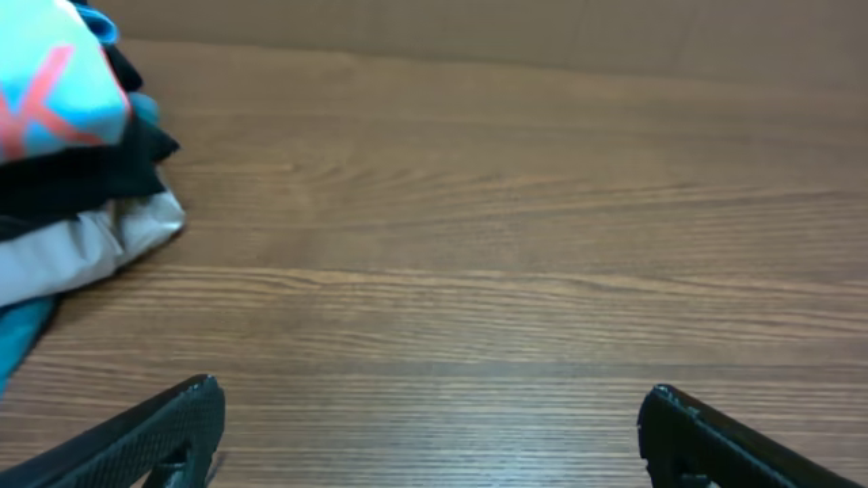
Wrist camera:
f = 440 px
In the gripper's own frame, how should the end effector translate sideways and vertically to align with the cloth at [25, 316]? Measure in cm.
Go 22.6 cm left and 6.9 cm down.
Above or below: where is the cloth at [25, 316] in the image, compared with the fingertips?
The cloth at [25, 316] appears above the fingertips in the image.
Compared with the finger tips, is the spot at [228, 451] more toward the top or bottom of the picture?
The spot at [228, 451] is nearer the bottom of the picture than the finger tips.
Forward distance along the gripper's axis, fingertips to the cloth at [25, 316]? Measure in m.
Estimated 0.127 m.
